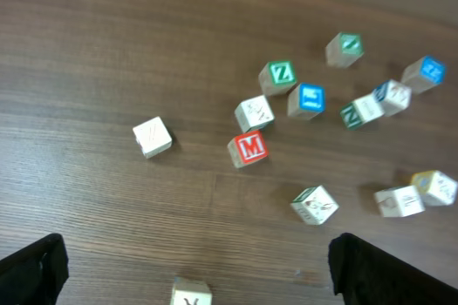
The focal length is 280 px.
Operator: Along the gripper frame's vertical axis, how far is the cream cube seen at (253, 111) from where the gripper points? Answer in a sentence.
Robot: The up/down offset of the cream cube seen at (253, 111) from the tool axis, in the tool frame, is 2.8 cm down.
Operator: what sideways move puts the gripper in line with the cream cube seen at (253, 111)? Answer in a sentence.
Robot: I need to move sideways to line up with the cream cube seen at (253, 111), and the move is 5.5 cm right.
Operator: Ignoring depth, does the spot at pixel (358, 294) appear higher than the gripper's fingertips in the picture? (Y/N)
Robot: N.
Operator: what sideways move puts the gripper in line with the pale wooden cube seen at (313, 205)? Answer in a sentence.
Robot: I need to move sideways to line up with the pale wooden cube seen at (313, 205), and the move is 11.5 cm right.
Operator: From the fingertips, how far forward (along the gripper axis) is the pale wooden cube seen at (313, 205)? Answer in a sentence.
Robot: Ignoring sideways offset, the pale wooden cube seen at (313, 205) is ahead of the fingertips along the approach axis by 16.8 cm.
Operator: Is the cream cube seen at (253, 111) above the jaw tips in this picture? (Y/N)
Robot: Y.
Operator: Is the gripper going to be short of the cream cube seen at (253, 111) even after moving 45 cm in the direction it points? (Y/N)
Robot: N
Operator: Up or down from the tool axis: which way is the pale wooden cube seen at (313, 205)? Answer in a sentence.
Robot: For pointing at the pale wooden cube seen at (313, 205), the required vertical shift in the tool frame is down.
